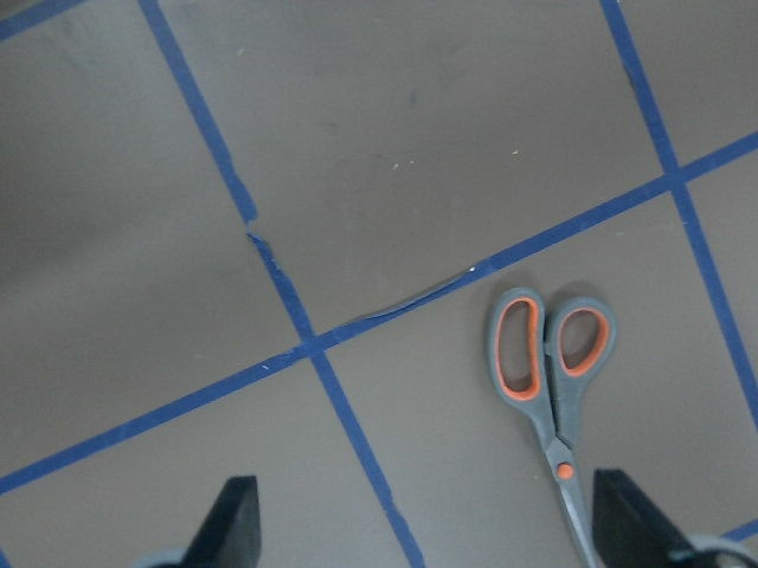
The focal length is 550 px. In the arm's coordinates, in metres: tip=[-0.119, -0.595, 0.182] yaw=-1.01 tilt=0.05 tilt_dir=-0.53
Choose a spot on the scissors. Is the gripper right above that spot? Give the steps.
Scissors: at (551, 399)
Spot straight below the gripper: (389, 358)
Gap right in the picture ≈ 0.099 m
Gap up in the picture ≈ -0.028 m
Picture right, in the arm's axes = (cos(yaw), sin(yaw)) = (cos(-1.01), sin(-1.01)) = (0.532, -0.847)
Picture up, in the arm's axes = (-sin(yaw), cos(yaw)) = (0.847, 0.532)
Move = gap right * picture right + gap up * picture up = 0.099 * (0.532, -0.847) + (-0.028) * (0.847, 0.532) = (0.029, -0.099) m
Goal = tip + move = (-0.119, -0.595) + (0.029, -0.099) = (-0.090, -0.694) m
Length of the move = sqrt(0.029^2 + (-0.099)^2) = 0.103 m
Lined up (within 0.02 m)? 0.103 >= 0.02, so no
